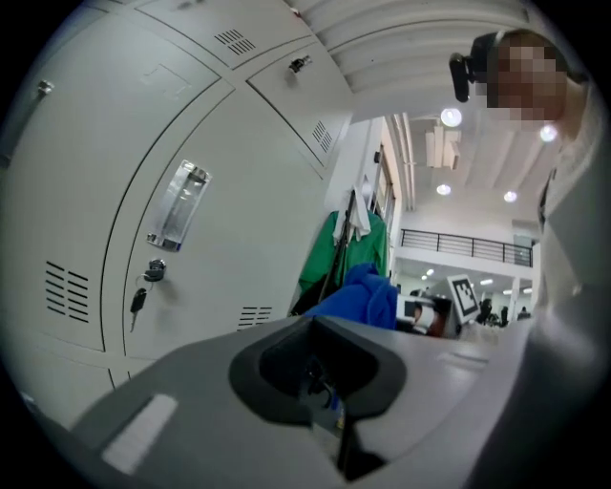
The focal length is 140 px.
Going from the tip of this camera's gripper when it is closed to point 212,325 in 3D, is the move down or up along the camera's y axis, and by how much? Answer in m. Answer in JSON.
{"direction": "down", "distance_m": 0.073}

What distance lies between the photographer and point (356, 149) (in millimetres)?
1462

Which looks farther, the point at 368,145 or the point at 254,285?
the point at 368,145

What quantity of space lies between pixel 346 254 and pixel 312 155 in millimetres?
737

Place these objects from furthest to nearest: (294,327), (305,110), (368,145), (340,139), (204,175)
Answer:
(368,145) → (340,139) → (305,110) → (204,175) → (294,327)

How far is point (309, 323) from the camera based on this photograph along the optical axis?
0.100 meters

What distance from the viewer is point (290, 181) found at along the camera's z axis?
266 millimetres

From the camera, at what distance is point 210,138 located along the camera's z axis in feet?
0.478

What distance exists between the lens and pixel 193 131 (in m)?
0.127

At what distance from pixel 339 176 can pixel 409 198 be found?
5571 millimetres

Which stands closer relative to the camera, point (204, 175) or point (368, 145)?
point (204, 175)

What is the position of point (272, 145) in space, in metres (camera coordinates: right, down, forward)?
(-0.061, -0.173, 0.220)

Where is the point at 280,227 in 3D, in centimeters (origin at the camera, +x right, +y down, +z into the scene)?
(-5.1, -3.1, 26.4)

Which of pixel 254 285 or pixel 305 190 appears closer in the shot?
pixel 254 285

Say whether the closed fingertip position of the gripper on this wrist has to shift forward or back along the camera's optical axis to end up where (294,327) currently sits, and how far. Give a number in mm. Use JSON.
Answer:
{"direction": "back", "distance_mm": 23}

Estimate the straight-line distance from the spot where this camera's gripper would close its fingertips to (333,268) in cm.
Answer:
76.4

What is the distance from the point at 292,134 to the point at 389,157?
474.7 cm

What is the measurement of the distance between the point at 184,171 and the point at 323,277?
33.21 inches

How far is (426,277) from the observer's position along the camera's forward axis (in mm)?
5169

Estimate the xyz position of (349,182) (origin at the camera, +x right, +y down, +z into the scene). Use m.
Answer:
(0.439, -0.639, 1.396)

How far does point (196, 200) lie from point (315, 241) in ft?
3.057

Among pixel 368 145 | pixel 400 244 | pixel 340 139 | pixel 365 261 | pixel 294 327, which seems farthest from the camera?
pixel 400 244

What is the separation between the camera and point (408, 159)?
352.8 cm

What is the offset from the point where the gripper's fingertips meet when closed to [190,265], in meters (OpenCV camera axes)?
(-0.161, -0.026, 0.047)

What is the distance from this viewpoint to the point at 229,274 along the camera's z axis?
0.202 metres

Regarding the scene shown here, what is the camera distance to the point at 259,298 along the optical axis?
0.816 feet

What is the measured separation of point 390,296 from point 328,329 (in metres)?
0.096
